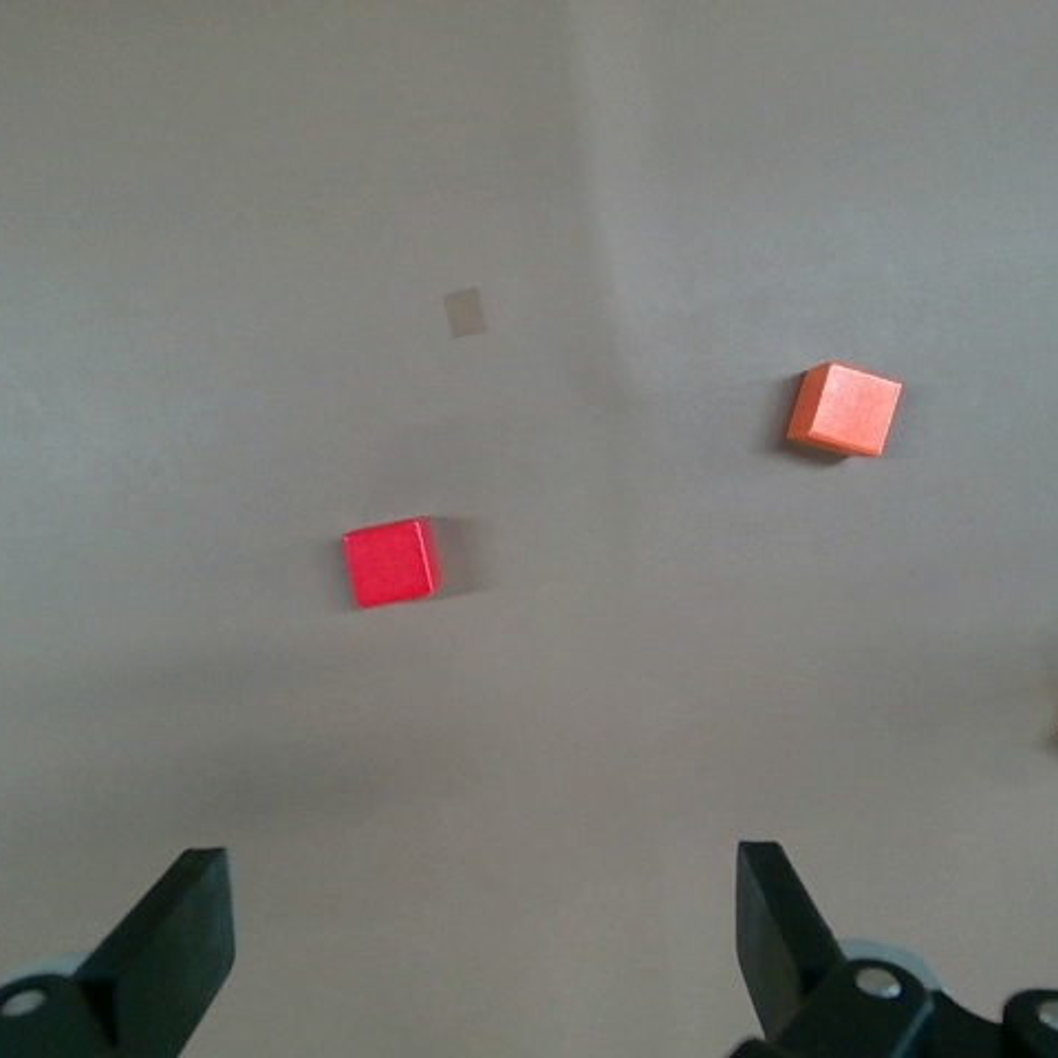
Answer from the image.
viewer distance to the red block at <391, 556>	54.0 cm
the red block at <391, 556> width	5.4 cm
